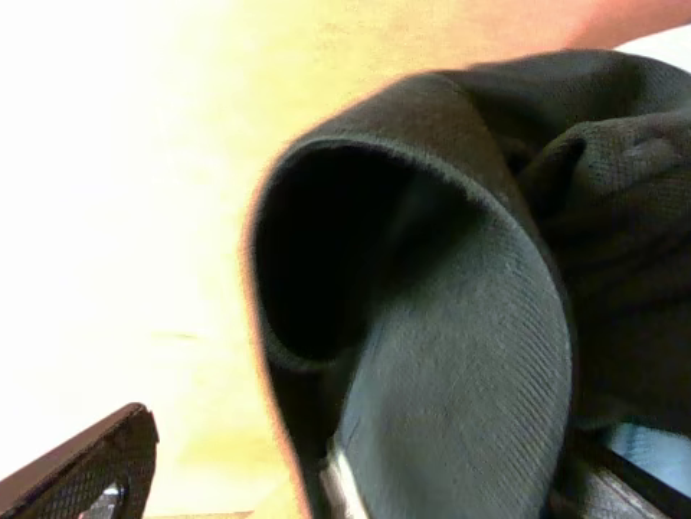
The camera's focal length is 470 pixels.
[request] From this vantage point, how far off is the point at [89, 248]? Use cm. Number only.
[reply] 36.0
[request] Who's farther from the camera here, the point at [113, 446] or the point at [199, 378]?
[reply] point at [199, 378]
[request] Is the point at [92, 167] nearer to the camera than the point at [180, 33], or the other way round?
[reply] point at [180, 33]
[request] What's the distance to the point at [267, 460] from the camera position? Use cm. Number only.
[reply] 76.2
[request] what depth is the point at [360, 49] at
Use cm. Number only.
[reply] 27.3
